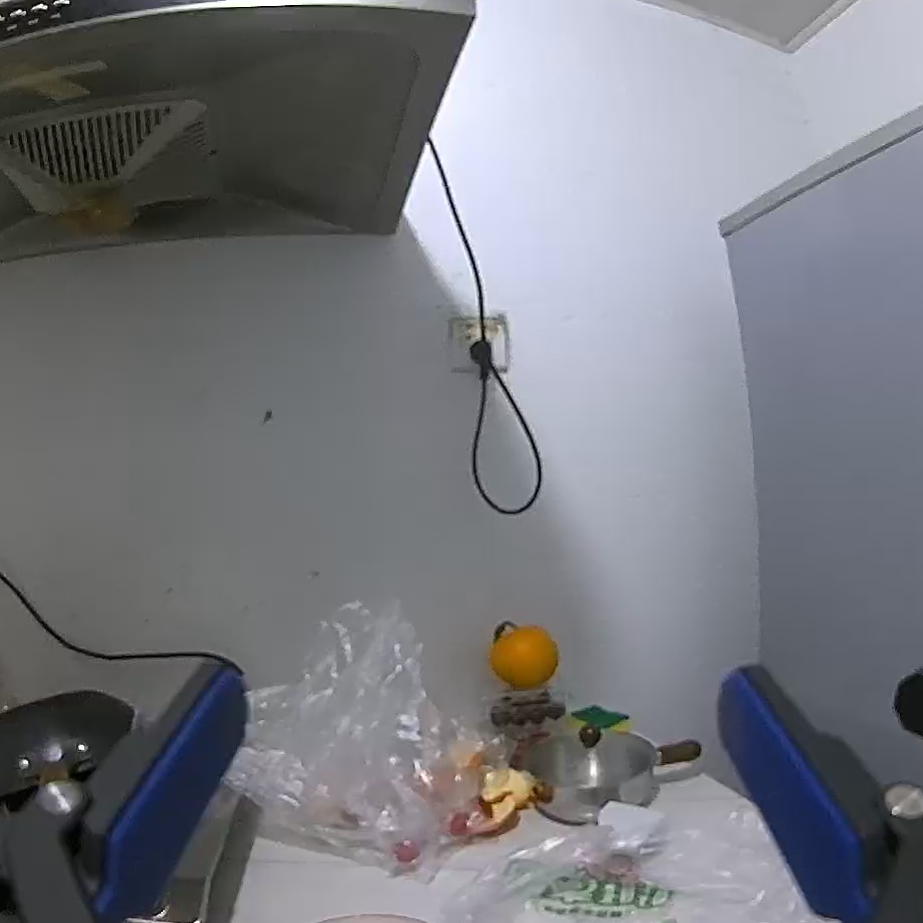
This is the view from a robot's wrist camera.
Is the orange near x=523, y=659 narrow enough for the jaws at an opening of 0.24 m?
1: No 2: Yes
2
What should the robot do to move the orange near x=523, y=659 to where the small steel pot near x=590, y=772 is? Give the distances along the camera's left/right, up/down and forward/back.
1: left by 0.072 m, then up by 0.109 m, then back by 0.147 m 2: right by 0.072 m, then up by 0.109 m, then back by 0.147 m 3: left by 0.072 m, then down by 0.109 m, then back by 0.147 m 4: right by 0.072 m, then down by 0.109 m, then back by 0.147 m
4
